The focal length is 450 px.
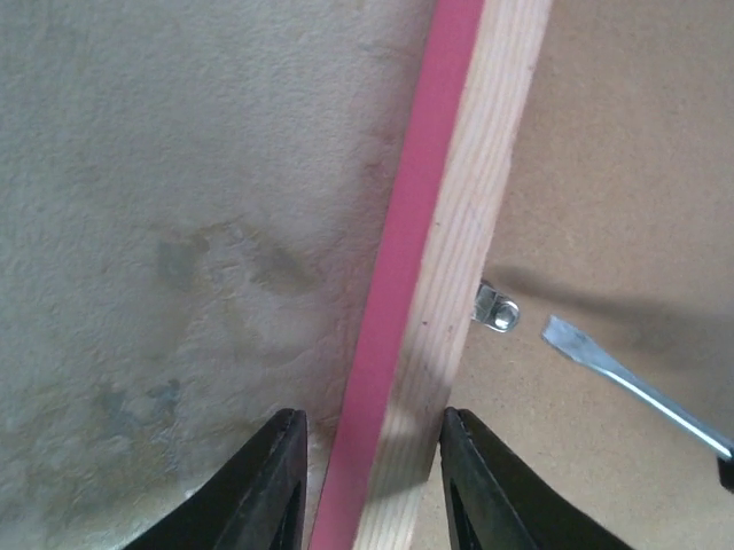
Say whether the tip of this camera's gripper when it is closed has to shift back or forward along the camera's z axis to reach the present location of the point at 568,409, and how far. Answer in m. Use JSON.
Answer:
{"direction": "forward", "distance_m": 0.040}

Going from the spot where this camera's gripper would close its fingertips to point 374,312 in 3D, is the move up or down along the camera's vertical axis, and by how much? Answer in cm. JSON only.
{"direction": "up", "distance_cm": 2.6}

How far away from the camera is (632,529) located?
0.16 meters

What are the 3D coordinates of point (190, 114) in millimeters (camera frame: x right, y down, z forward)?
(-32, -29, 80)

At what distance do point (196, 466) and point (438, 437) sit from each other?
0.05 meters

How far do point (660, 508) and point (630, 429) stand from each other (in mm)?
44

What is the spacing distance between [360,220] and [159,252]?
0.132 feet

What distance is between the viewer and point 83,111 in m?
0.07

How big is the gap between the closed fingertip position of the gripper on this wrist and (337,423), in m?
0.01

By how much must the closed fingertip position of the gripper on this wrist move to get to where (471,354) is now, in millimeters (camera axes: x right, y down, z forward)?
(25, -14, 21)

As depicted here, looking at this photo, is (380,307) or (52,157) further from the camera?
(380,307)

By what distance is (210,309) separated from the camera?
0.09 metres

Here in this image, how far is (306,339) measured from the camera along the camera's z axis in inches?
3.81

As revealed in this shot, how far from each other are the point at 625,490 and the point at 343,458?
0.12 m

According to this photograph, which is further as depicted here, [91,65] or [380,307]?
[380,307]

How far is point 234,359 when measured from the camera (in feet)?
0.30

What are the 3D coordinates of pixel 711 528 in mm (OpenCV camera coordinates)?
(139, 102, 180)

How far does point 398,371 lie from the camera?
0.08m

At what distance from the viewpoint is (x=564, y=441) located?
0.454 ft

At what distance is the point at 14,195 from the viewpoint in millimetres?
72

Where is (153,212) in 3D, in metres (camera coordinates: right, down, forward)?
(-0.039, -0.012, 0.081)

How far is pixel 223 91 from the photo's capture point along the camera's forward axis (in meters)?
0.08

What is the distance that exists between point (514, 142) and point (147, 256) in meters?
0.07
